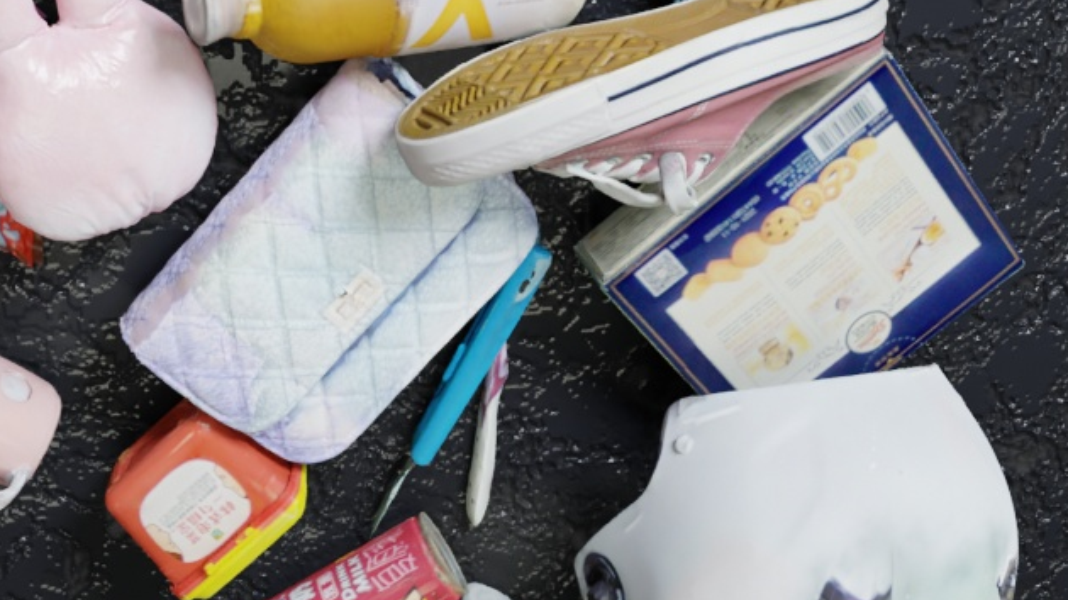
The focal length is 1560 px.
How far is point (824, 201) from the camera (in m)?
0.800
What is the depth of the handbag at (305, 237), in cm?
78.4
